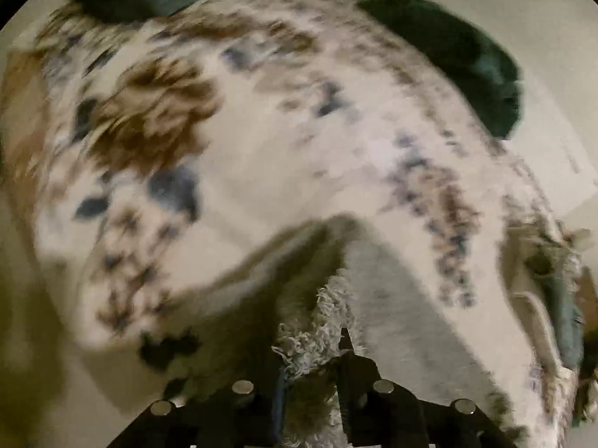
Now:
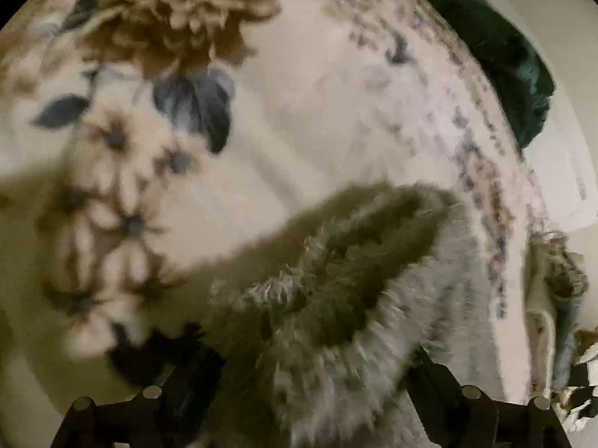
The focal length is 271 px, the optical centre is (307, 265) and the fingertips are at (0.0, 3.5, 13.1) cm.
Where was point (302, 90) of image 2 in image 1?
[244, 164]
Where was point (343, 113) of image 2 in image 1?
[276, 175]
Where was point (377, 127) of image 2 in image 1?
[303, 177]
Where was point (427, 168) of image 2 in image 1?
[352, 198]
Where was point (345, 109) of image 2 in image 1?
[277, 171]
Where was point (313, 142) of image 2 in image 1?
[257, 202]
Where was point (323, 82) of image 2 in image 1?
[259, 153]
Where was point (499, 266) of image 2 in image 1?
[456, 261]
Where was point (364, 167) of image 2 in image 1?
[296, 211]
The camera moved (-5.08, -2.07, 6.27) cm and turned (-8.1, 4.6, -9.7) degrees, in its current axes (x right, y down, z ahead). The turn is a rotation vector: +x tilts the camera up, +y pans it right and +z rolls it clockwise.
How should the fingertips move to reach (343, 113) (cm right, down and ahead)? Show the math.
Same point in image 1: (276, 175)
Lens distortion: too large to triangulate
Depth ≈ 14.8 cm
Right of the camera ≈ 2.2 cm
Down from the camera ≈ -9.4 cm
From the fingertips = (right, down, depth) - fingertips = (2.2, -9.4, 14.8) - (0.0, 3.5, 13.1) = (2.2, -12.9, 1.7) cm
Between the fingers? no
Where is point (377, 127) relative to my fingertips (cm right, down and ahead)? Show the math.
Same point in image 1: (303, 177)
Lens distortion: too large to triangulate
Depth ≈ 16.0 cm
Right of the camera ≈ 4.7 cm
Down from the camera ≈ -9.3 cm
From the fingertips = (right, down, depth) - fingertips = (4.7, -9.3, 16.0) - (0.0, 3.5, 13.1) = (4.7, -12.8, 2.9) cm
Between the fingers? no
